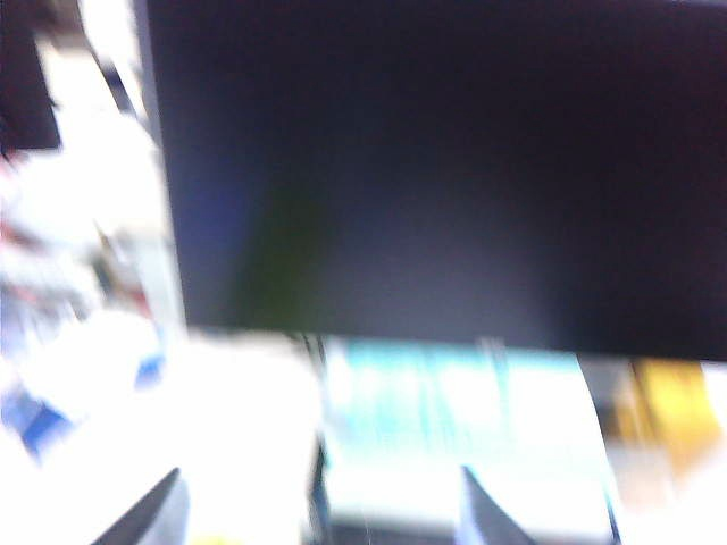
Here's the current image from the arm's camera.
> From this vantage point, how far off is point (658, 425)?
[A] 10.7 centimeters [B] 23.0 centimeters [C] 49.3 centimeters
[C]
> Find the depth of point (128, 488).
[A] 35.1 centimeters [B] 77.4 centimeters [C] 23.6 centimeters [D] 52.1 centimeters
[D]
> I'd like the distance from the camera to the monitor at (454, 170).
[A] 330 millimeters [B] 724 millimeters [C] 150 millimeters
[A]
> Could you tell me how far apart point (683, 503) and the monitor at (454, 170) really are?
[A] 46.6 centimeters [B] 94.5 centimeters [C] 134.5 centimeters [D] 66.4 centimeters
[A]
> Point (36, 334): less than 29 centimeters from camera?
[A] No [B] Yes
[A]
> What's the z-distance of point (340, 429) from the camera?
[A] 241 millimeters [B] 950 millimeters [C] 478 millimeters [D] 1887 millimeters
[C]
